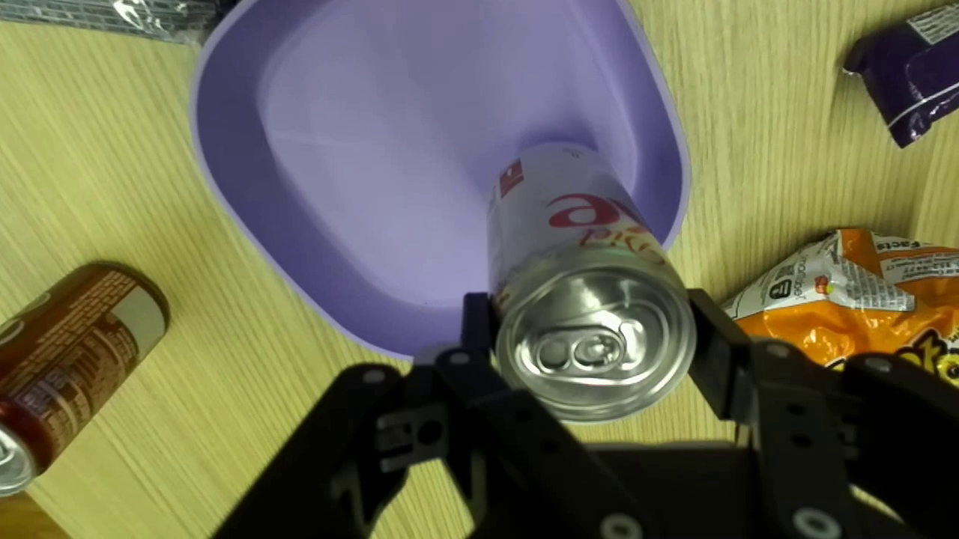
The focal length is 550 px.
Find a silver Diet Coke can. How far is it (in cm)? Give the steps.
Pixel: (597, 326)
Edges: (491, 289), (677, 274)
Span in the image = √((677 − 491)² + (289 − 274)²) = 187 px
Real span ≈ 5.2 cm
Depth = focal length × real span ÷ span in the image = 550 × 5.2 ÷ 187 = 15.3 cm
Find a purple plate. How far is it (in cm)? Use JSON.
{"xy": [371, 103], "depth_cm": 24.1}
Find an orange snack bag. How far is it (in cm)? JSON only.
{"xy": [857, 296], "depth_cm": 22.4}
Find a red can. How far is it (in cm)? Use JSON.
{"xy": [78, 339], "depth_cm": 24.9}
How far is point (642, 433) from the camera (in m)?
0.339
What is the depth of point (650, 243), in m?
0.156
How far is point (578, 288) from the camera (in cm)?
14.0
